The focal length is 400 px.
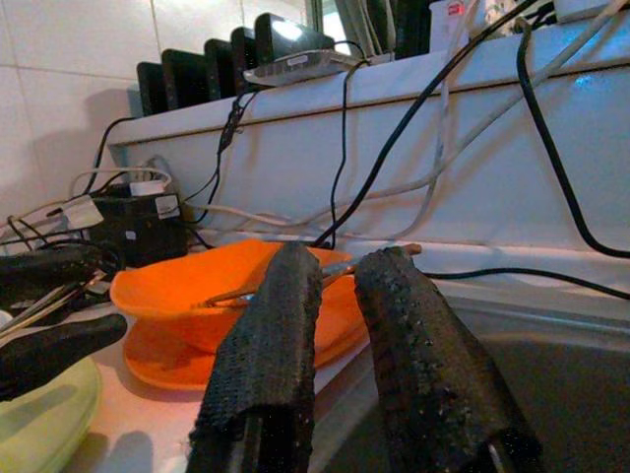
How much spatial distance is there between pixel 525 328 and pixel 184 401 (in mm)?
260

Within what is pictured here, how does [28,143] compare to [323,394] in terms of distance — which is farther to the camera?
[28,143]

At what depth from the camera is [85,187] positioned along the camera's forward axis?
725mm

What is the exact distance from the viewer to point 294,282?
8.4 cm

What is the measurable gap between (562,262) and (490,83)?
0.173 m

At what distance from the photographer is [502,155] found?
0.359 meters

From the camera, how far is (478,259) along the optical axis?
0.399 m

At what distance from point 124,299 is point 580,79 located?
1.321 ft

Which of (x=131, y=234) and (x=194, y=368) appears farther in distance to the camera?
(x=131, y=234)

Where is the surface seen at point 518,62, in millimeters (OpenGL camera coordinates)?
(149, 122, -283)

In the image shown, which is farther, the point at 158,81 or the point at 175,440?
the point at 158,81

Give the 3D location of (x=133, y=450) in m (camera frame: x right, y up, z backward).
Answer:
(-0.101, -0.123, -0.221)

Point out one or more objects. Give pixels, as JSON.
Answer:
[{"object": "orange bowl", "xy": [186, 290]}]

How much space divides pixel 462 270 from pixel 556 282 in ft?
0.280

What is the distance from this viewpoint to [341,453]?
21.2 cm

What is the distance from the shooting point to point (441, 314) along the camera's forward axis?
0.071 meters

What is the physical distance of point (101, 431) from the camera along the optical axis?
23.9 centimetres

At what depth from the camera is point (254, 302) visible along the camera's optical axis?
0.257ft
